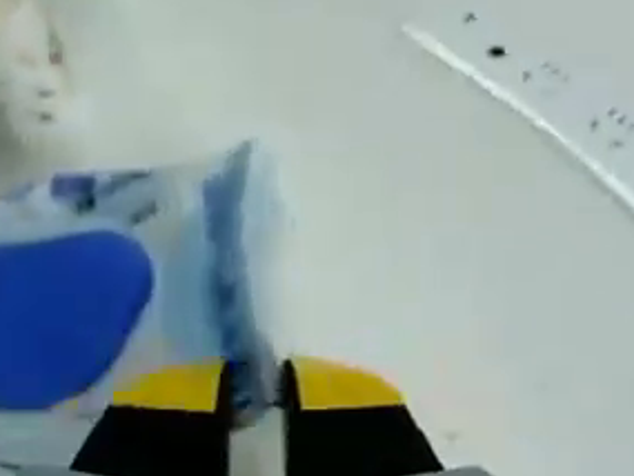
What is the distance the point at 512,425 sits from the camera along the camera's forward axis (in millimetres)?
122

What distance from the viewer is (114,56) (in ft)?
0.871

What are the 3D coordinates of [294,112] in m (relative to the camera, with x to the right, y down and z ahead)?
(-0.010, -0.057, 0.208)

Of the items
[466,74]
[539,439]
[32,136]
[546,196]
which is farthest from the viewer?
[32,136]

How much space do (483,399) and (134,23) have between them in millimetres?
310

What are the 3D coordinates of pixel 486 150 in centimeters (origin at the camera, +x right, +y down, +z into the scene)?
(6.8, -3.2, 17.8)

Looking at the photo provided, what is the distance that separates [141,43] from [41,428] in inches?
9.43

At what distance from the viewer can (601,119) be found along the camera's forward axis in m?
0.175

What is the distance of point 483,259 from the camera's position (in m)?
0.153

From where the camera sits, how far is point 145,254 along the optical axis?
161 millimetres

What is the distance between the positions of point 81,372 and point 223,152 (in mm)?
111

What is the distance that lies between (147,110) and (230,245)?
0.117 meters

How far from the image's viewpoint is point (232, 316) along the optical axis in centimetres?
14.0

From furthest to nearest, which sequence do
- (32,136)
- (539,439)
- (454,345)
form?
(32,136) > (454,345) > (539,439)

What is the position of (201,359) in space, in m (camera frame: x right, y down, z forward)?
(-0.033, 0.037, 0.135)

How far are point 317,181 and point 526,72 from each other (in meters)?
0.114

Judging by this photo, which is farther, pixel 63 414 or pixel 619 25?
pixel 619 25

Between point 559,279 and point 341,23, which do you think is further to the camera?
point 341,23

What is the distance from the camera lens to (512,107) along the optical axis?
18.8 centimetres

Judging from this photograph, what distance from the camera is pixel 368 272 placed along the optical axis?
0.159 metres

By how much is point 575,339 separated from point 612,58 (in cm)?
15.0

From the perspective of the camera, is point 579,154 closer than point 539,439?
No

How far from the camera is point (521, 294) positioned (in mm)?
144
